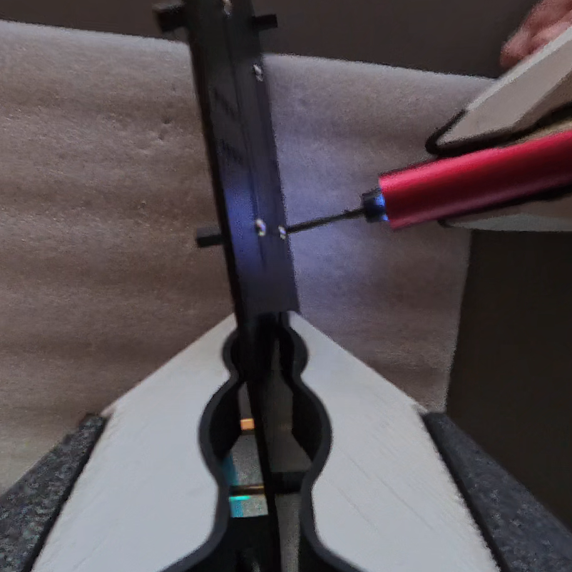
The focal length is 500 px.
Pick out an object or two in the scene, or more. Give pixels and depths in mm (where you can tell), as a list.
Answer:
- thin black plate (239, 153)
- screwdriver (551, 160): 170 mm

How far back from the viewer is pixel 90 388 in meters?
0.236

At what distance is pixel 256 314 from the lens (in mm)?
121

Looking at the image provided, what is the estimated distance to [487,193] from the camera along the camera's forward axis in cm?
17.6

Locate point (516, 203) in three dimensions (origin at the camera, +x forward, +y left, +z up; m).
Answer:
(0.184, -0.080, 0.026)

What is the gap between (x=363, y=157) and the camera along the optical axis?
0.239 metres

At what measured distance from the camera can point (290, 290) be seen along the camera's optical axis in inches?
7.61

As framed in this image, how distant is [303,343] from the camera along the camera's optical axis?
0.119 metres

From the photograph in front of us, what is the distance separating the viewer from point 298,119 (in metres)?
0.234

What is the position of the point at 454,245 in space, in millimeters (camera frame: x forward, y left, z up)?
(250, -81, 16)

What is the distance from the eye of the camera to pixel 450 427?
0.090 m
